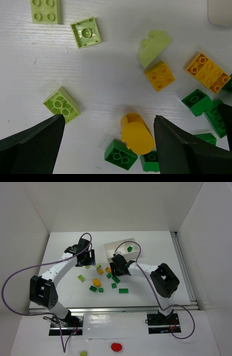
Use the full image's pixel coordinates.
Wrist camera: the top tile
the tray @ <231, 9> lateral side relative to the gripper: right
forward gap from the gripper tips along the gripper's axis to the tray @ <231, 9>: 106 mm
